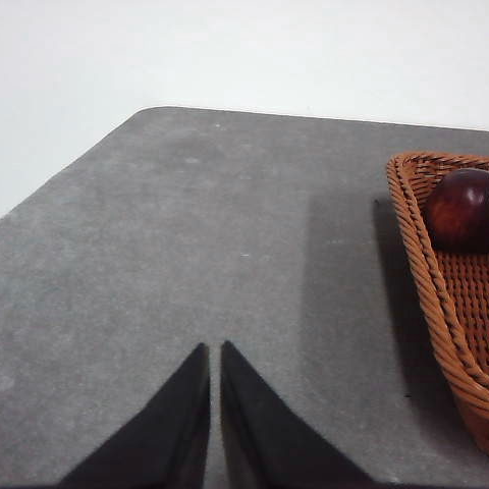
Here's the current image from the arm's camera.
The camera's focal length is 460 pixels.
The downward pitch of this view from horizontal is 31 degrees.
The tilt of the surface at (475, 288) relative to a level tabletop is 1 degree.
